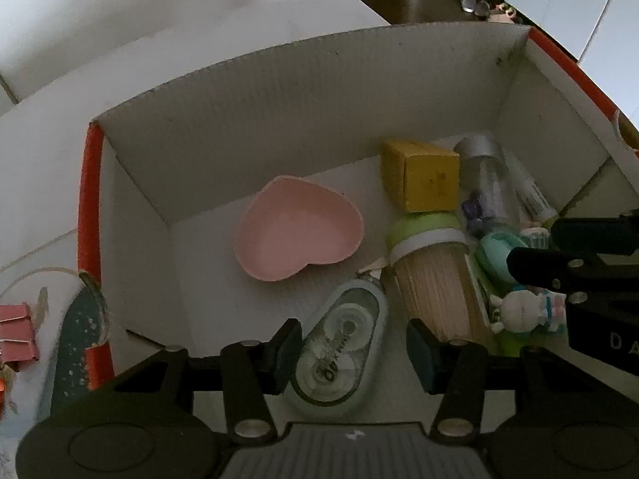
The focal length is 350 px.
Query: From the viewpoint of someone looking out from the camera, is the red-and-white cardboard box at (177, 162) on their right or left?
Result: Left.
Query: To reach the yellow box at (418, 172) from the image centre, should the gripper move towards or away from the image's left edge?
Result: Away from.
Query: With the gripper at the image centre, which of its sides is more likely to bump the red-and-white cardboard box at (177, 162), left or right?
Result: Left.
